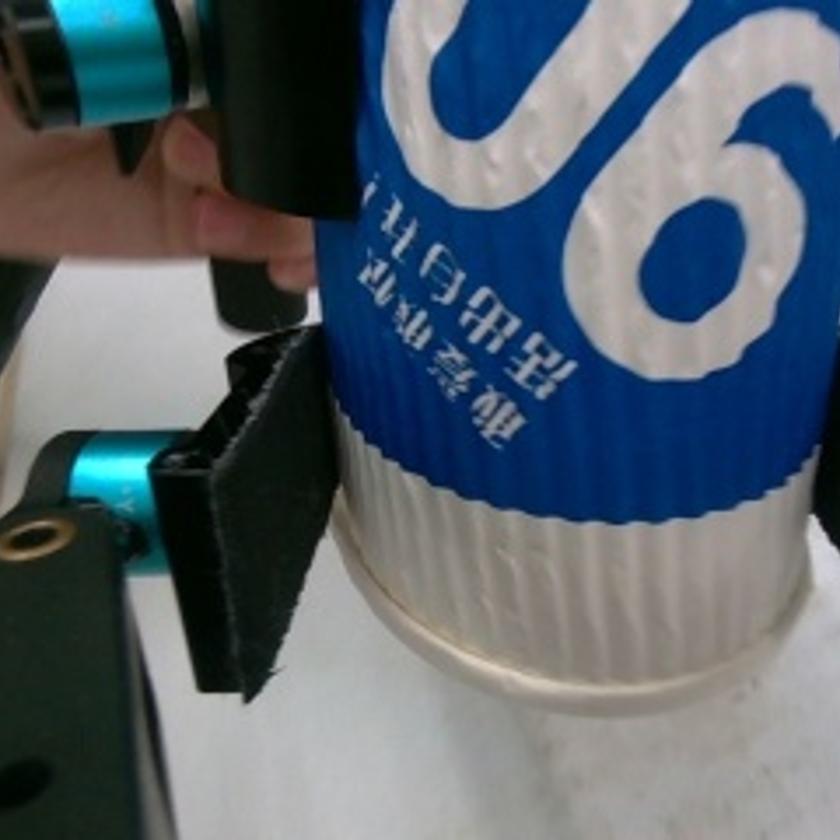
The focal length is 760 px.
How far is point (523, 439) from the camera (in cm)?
8.0
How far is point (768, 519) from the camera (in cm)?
9.0
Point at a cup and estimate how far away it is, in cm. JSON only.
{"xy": [589, 330], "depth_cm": 7.4}
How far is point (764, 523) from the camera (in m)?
0.089
